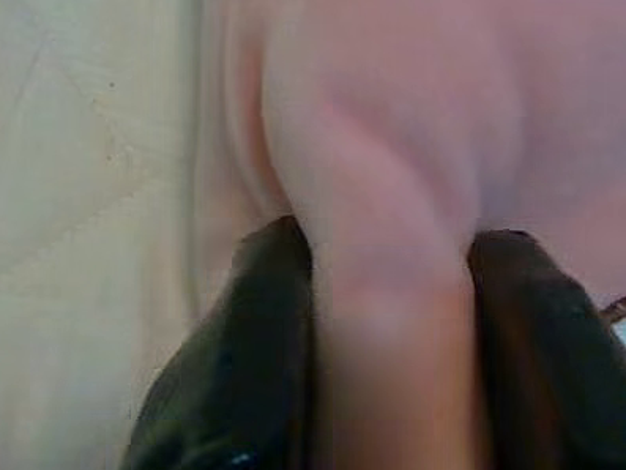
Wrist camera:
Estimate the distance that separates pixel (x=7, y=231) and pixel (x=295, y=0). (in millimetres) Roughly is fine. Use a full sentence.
The actual distance between pixel (x=7, y=231) and pixel (x=295, y=0) is close to 104mm.

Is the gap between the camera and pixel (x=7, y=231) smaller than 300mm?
Yes.

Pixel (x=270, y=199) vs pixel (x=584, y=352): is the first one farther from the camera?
Yes.

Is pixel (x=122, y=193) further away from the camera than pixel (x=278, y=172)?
Yes.

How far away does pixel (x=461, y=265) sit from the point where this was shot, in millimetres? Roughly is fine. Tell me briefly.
From the viewpoint of this photo, pixel (x=461, y=265) is 80mm away.

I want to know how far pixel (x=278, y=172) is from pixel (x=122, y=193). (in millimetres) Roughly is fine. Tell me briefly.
distance from pixel (x=278, y=172) to pixel (x=122, y=193) is roughly 95mm

